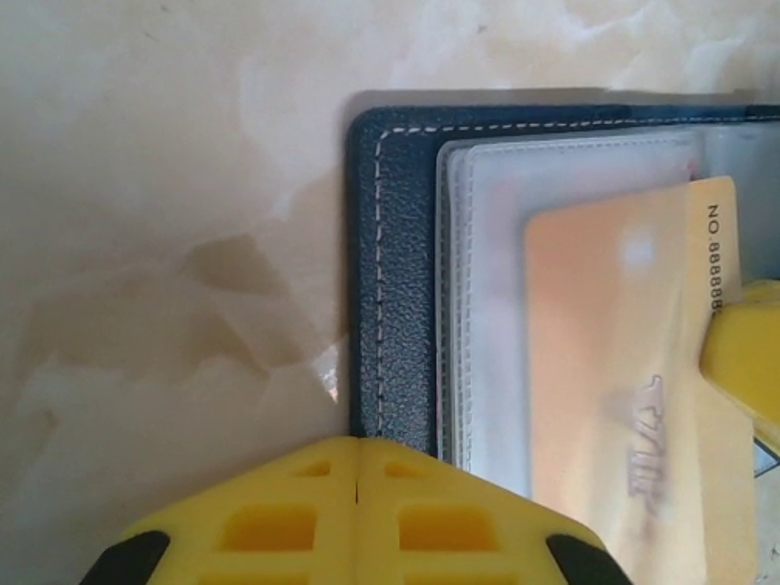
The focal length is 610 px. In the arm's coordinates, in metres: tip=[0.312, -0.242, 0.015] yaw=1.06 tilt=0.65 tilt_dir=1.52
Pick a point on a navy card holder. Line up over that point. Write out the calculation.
Navy card holder: pixel (393, 290)
Where the gripper would land: (349, 463)
Error right in the picture ≈ 0.004 m
Error up in the picture ≈ 0.029 m
Picture right, in the arm's axes = (cos(yaw), sin(yaw)) = (cos(1.06), sin(1.06)) = (0.489, 0.872)
Picture up, in the arm's axes = (-sin(yaw), cos(yaw)) = (-0.872, 0.489)
Move = error right × picture right + error up × picture up = 0.004 × (0.489, 0.872) + 0.029 × (-0.872, 0.489) = (-0.023, 0.018) m
Goal = tip + move = (0.312, -0.242) + (-0.023, 0.018) = (0.289, -0.224) m
Distance to move = √((-0.023)² + 0.018²) = 0.029 m
Already lined up (within 0.02 m)? 0.029 ≥ 0.02, so no
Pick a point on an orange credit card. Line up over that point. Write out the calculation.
Orange credit card: pixel (626, 383)
Where the gripper would land: (349, 463)
Error right in the picture ≈ 0.053 m
Error up in the picture ≈ 0.006 m
Picture right, in the arm's axes = (cos(yaw), sin(yaw)) = (cos(1.06), sin(1.06)) = (0.489, 0.872)
Picture up, in the arm's axes = (-sin(yaw), cos(yaw)) = (-0.872, 0.489)
Move = error right × picture right + error up × picture up = 0.053 × (0.489, 0.872) + 0.006 × (-0.872, 0.489) = (0.021, 0.049) m
Goal = tip + move = (0.312, -0.242) + (0.021, 0.049) = (0.333, -0.193) m
Distance to move = √(0.021² + 0.049²) = 0.053 m
Already lined up (within 0.02 m)? 0.053 ≥ 0.02, so no
